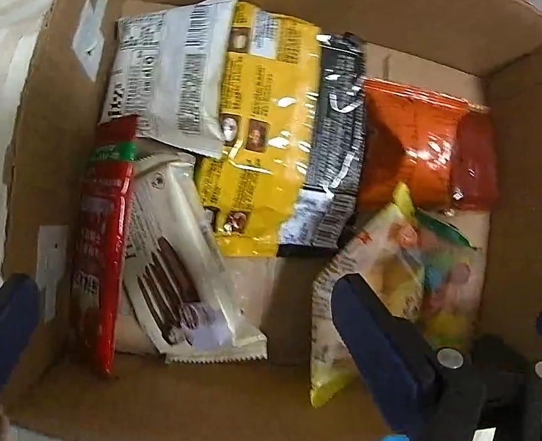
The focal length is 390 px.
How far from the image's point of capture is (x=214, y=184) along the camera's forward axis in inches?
8.01

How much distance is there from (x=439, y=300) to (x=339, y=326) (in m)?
0.166

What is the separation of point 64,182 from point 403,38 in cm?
24.6

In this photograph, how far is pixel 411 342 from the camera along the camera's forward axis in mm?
87

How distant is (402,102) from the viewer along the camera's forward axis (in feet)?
0.742

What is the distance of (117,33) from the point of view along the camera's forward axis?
201 millimetres

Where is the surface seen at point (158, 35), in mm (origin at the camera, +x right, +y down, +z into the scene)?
(-61, -103, 191)

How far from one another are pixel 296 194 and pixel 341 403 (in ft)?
0.391

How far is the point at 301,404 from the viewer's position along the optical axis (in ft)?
0.611

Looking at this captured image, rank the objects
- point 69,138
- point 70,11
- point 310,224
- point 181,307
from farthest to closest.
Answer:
point 310,224 > point 181,307 > point 69,138 > point 70,11

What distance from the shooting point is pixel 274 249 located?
0.240 m

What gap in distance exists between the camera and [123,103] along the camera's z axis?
195 mm

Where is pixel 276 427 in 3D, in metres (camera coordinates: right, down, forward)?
(0.007, 0.094, 0.159)

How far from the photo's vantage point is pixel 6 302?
0.257ft

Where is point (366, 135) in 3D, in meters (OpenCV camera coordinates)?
(0.062, -0.051, 0.234)

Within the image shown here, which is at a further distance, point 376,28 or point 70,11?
point 376,28

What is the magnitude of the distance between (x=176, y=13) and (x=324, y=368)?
0.210 metres

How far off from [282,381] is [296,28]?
0.675 feet

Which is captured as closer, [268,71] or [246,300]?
[268,71]

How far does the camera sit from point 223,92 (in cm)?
19.6

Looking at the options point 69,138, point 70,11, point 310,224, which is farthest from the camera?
point 310,224

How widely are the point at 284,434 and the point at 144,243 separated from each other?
0.115 metres

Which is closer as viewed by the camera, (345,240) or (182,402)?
(182,402)
